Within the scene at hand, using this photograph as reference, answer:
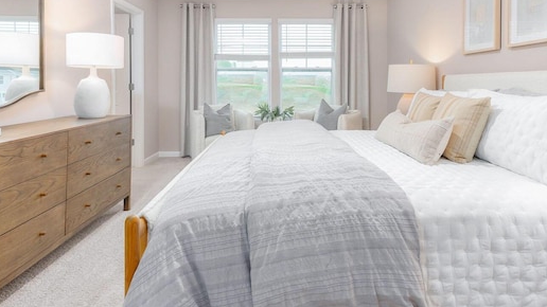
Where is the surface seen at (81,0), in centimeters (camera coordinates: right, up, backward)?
(-178, 142, -397)

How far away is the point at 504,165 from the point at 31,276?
2568 millimetres

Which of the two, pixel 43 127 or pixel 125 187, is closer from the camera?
pixel 43 127

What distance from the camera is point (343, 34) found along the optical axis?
6279 millimetres

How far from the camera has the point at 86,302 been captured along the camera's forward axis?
7.04ft

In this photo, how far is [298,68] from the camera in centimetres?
655

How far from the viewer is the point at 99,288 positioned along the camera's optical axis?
2.29m

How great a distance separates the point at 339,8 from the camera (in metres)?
6.23

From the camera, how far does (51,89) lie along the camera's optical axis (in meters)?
3.52

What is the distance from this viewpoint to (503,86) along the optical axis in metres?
3.02

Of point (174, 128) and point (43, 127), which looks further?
point (174, 128)

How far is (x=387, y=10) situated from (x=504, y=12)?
10.7ft

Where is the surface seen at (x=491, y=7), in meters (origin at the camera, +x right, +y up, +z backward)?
(1.78, 1.19, -3.40)

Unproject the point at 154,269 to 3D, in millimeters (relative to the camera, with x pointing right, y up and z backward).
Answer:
(-357, -348, -1299)

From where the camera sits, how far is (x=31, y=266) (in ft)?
7.89

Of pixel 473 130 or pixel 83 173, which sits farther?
pixel 83 173

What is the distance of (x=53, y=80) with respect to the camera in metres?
3.55

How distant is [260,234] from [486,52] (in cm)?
307

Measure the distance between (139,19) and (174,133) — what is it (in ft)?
5.86

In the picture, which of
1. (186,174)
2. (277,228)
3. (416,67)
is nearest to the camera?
(277,228)

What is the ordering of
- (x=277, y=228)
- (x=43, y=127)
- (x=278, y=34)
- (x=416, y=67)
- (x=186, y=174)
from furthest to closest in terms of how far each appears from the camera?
(x=278, y=34) > (x=416, y=67) > (x=43, y=127) > (x=186, y=174) > (x=277, y=228)

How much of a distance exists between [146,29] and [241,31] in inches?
54.9

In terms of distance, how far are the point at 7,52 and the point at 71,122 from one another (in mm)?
600
